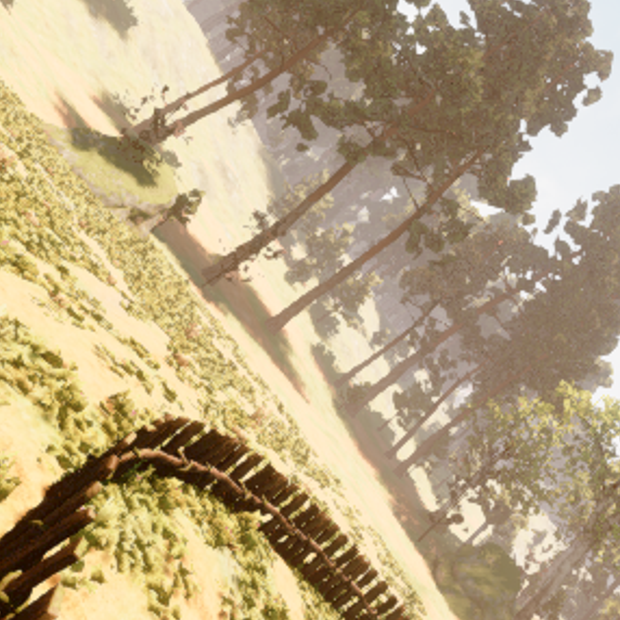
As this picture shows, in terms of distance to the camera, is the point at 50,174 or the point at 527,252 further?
the point at 527,252

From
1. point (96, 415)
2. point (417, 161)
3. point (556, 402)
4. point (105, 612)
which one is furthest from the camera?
point (556, 402)

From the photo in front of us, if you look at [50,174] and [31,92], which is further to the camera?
[31,92]

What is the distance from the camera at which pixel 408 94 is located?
51.1m

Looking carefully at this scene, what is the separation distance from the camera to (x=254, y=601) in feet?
40.4

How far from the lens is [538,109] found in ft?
171

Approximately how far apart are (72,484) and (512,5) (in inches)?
2073

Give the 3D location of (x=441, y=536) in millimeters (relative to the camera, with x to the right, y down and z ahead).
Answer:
(11665, 19133, 60663)

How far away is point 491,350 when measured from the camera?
2888 inches

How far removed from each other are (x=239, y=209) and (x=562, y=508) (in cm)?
4737

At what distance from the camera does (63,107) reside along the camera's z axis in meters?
44.6

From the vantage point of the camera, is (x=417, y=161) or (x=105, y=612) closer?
(x=105, y=612)

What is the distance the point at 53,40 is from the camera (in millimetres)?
55170

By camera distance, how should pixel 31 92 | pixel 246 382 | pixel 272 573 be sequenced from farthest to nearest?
1. pixel 31 92
2. pixel 246 382
3. pixel 272 573

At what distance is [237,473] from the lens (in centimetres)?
1285

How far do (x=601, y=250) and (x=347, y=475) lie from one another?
123 feet

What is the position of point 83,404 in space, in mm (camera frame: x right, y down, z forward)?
(-3020, 1232, 10508)

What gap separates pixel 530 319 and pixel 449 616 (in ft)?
102

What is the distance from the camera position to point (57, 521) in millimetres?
7020

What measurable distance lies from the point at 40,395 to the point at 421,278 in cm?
6146

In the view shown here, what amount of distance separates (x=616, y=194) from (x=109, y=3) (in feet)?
181

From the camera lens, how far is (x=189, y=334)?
3057 centimetres

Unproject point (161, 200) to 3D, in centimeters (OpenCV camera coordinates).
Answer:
(-733, -583, 3713)
